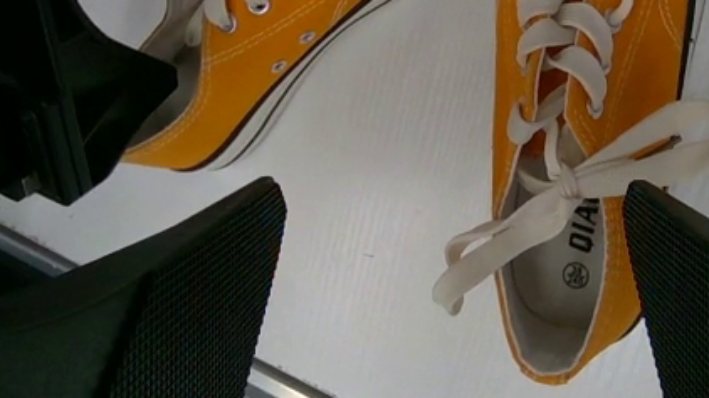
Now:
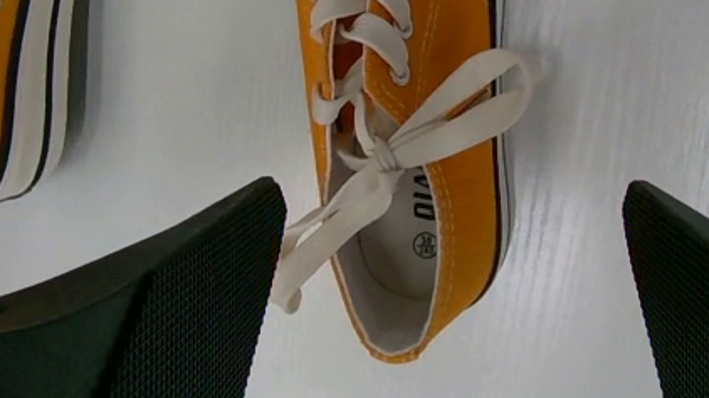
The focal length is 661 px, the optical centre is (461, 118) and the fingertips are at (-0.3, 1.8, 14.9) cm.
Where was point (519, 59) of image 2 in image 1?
out of view
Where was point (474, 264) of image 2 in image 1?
[630, 302]
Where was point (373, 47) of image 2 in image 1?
[578, 78]
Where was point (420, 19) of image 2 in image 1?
[618, 59]
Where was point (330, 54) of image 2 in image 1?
[536, 79]
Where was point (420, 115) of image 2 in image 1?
[611, 149]
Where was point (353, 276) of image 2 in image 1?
[510, 293]
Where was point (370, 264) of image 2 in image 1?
[519, 285]
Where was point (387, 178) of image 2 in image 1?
[566, 204]
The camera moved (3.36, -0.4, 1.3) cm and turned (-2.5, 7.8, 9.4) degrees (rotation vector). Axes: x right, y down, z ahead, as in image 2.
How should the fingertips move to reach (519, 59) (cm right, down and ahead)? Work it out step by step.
Match in image 1: out of view, so can't triangulate
Depth ≈ 21.1 cm
Right of the camera = (x - centre x) × depth / focal length = (519 - 461) × 21.1 / 661 = 1.9 cm
Down from the camera = (y - centre y) × depth / focal length = (59 - 118) × 21.1 / 661 = -1.9 cm
From the fingertips = (right, down, depth) - fingertips = (1.9, -1.9, 21.1) - (-0.3, 1.8, 14.9) = (2.2, -3.7, 6.2) cm
Between the fingers? no
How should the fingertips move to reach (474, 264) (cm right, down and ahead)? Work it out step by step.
Match in image 1: (630, 302)
Lens distortion: small
Corrected for the turn = (630, 302) rotated by (2.5, -7.8, -9.4) degrees = (560, 245)
Disparity in x = 560 - 474 = 86 px
Pixels from centre = 560 - 461 = 99 px
Depth = (focal length × move right - pixels from centre × move ahead) / disparity = (661 × 3.36 - 99 × 1.3) / 86 = (2220.96 - 128.7) / 86 = 2092.26 / 86 = 24.3 cm
Right of the camera = (x - centre x) × depth / focal length = (474 - 461) × 24.3 / 661 = 0.5 cm
Down from the camera = (y - centre y) × depth / focal length = (264 - 118) × 24.3 / 661 = 5.4 cm
From the fingertips = (right, down, depth) - fingertips = (0.5, 5.4, 24.3) - (-0.3, 1.8, 14.9) = (0.8, 3.6, 9.4) cm
Between the fingers? no
